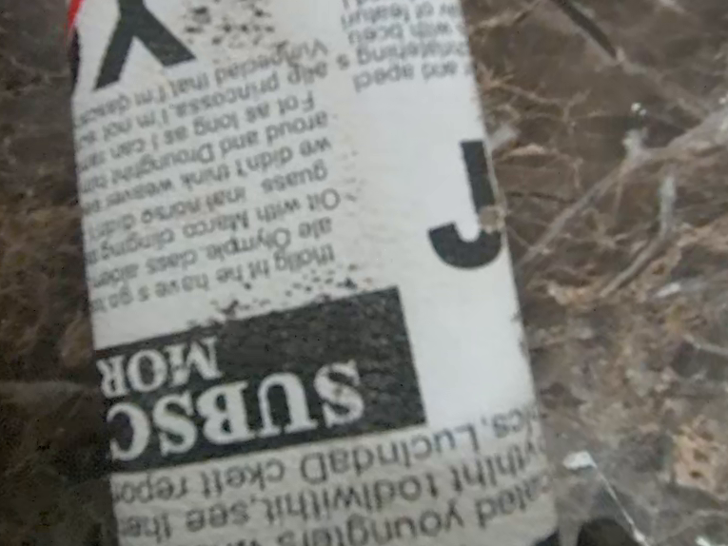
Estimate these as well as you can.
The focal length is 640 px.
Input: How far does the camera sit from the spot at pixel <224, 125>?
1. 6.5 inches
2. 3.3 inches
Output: 2.
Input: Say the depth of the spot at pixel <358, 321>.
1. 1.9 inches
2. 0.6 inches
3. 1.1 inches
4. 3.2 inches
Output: 4.
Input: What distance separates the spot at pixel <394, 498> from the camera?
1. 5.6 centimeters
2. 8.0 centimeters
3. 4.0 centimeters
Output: 2.
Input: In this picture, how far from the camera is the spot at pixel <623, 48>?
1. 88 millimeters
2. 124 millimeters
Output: 2.
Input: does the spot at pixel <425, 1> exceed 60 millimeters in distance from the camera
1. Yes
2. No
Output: 1.
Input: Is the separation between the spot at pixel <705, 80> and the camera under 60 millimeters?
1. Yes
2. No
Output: 2.
